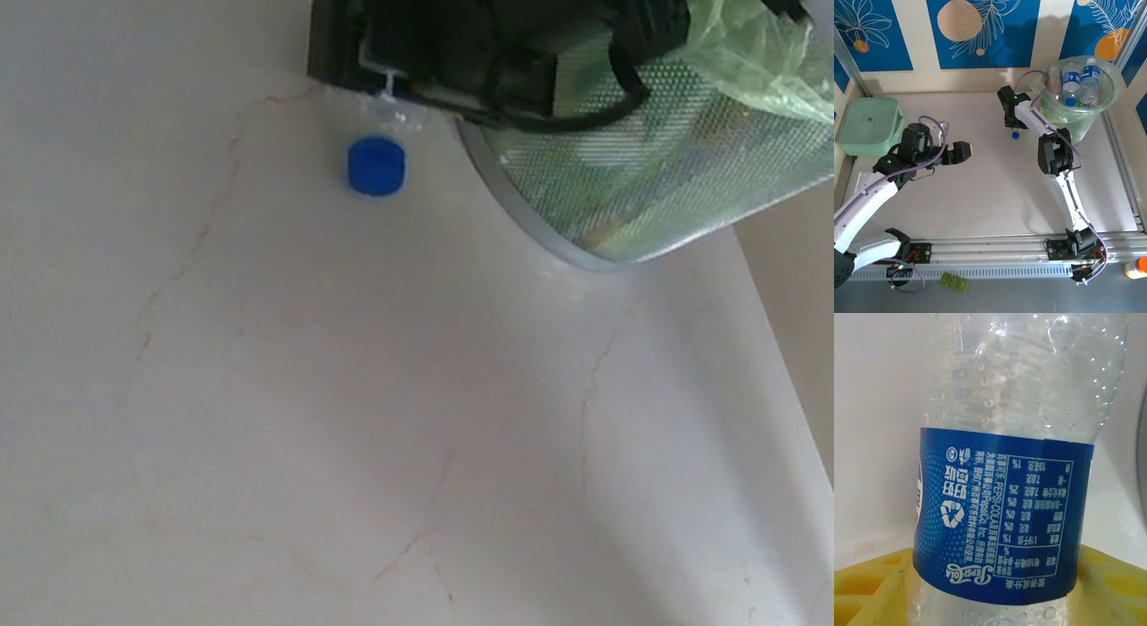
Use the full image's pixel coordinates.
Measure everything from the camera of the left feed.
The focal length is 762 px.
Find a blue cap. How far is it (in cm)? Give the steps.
Location: (373, 165)
Edges: (375, 136), (375, 195)
Span in pixels = 195 - 136 = 59 px
Actual span ≈ 3.1 cm
Depth = focal length × actual span / span in pixels = 762 × 3.1 / 59 = 40.0 cm
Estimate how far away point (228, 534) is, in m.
0.32
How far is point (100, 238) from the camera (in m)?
0.32
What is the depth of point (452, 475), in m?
0.41
